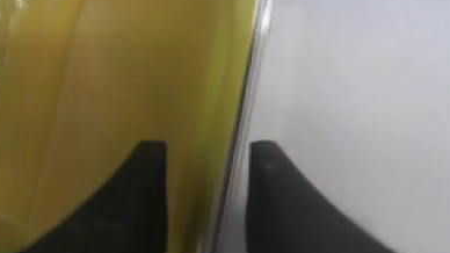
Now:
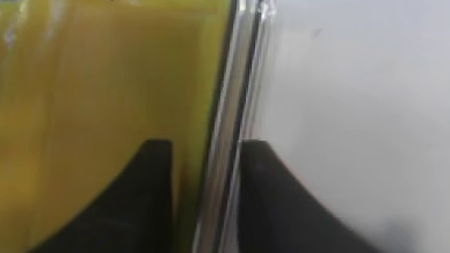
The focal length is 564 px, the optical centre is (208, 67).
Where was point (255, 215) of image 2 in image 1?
on the gripper
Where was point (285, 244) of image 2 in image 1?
on the gripper
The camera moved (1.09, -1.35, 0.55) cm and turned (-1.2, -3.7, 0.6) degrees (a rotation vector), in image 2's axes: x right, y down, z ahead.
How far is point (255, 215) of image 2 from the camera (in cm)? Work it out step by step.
Match in image 1: it moves with the camera, so can't triangulate
Depth ≈ 9.6 cm
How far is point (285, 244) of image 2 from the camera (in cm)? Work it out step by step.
Match in image 1: it moves with the camera, so can't triangulate
Depth ≈ 7.6 cm
